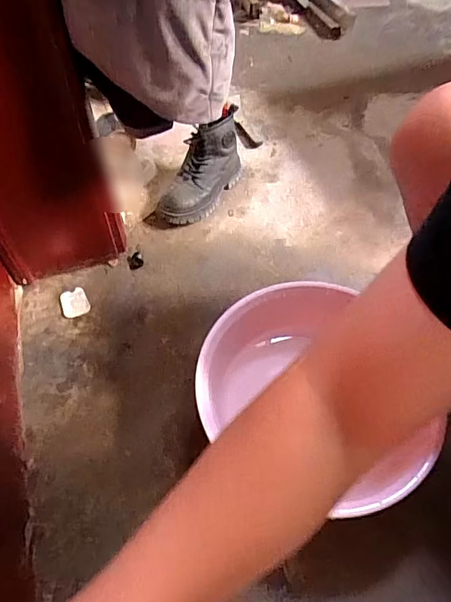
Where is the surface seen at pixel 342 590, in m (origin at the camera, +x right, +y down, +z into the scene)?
(0.168, 0.415, 0.651)

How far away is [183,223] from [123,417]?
1.450 ft

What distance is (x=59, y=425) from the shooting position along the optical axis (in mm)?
754

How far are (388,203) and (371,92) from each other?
0.455 m

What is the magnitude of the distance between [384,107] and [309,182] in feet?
1.256

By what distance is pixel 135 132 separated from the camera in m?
0.696

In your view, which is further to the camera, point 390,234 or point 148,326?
point 390,234

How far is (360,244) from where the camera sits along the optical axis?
3.224 ft

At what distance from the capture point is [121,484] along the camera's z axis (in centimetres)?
70.0

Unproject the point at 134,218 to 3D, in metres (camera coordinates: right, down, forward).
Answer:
(-0.202, -0.183, 1.007)

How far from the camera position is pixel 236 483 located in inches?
11.93

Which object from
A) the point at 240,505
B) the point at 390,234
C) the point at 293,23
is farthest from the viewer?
the point at 293,23

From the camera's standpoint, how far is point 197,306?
902 mm

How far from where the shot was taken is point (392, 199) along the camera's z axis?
1064mm

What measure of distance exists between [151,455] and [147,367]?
0.151 metres

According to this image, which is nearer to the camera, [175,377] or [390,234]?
[175,377]

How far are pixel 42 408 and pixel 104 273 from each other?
0.291 meters

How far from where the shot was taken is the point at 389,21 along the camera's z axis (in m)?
1.490

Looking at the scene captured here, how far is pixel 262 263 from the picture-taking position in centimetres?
95.4

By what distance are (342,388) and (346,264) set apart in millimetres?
686

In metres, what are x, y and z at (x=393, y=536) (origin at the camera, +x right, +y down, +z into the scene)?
(0.257, 0.360, 0.694)

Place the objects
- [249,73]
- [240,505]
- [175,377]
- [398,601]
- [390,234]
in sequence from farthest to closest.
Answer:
[249,73], [390,234], [175,377], [398,601], [240,505]

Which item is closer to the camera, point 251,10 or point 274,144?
point 274,144
